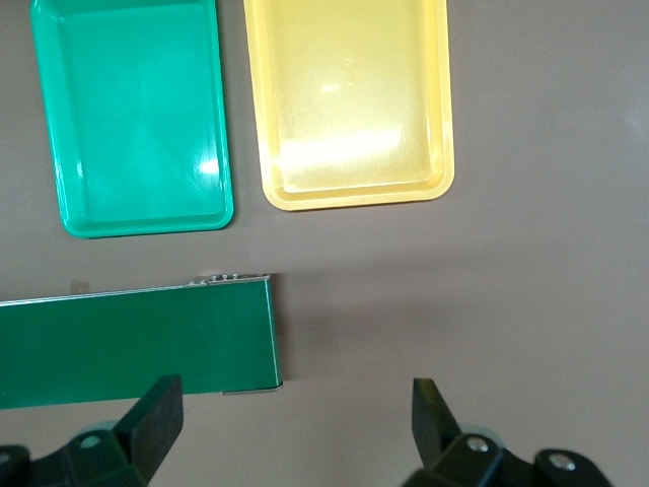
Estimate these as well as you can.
**Question:** Range to point x=221, y=256 in centimeters? Return JSON.
**Answer:** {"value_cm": 58.6}

**Question:** What depth does the camera see point x=61, y=363 at in centimeters? Return JSON.
**Answer:** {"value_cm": 53.6}

**Question:** Quick one: depth of point x=125, y=327 in centimeters? Return JSON.
**Answer:** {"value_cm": 52.9}

**Question:** Give me the depth of point x=508, y=265. Measure in centimeters. Return JSON.
**Answer:** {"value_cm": 57.4}

